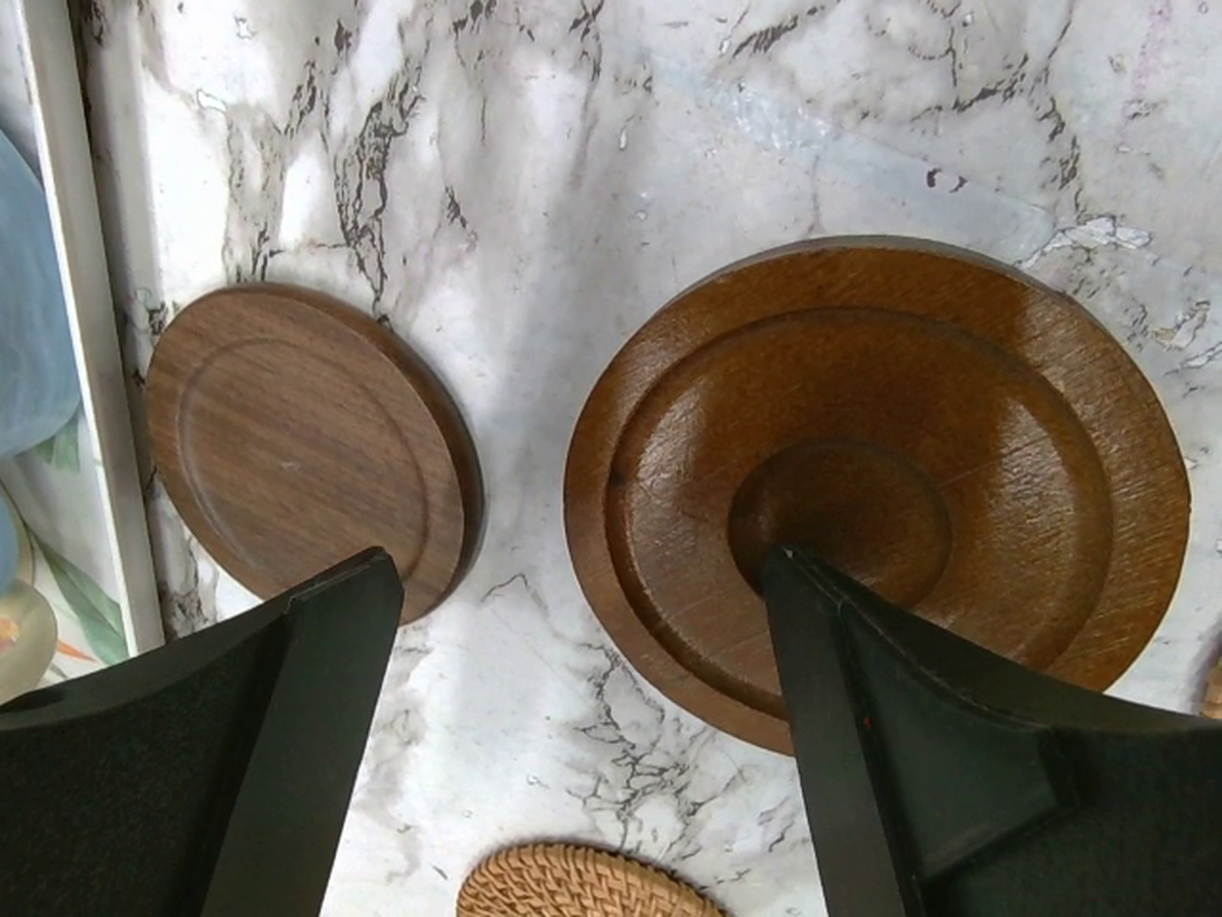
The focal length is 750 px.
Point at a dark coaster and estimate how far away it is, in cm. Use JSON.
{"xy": [879, 478], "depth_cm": 13.6}
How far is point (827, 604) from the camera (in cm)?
11.1
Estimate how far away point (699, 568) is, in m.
0.154
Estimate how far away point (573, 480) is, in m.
0.152
